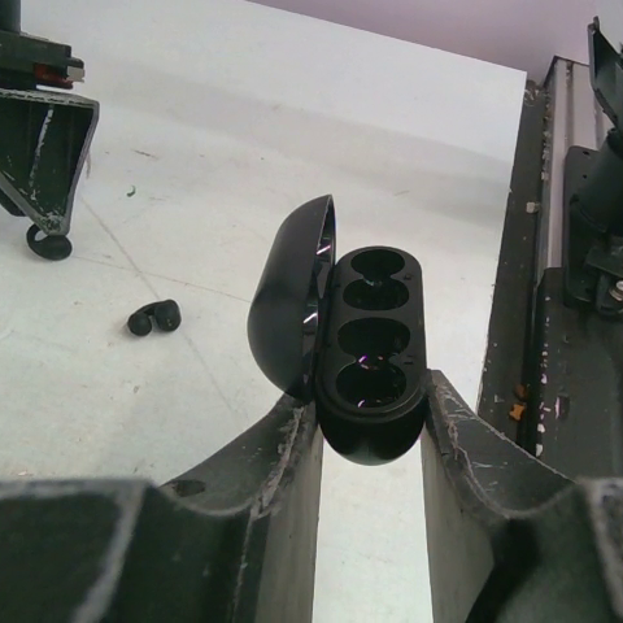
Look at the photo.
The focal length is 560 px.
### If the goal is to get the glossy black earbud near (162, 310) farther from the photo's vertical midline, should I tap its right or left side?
right

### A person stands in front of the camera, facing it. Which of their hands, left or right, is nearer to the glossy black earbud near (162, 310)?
right

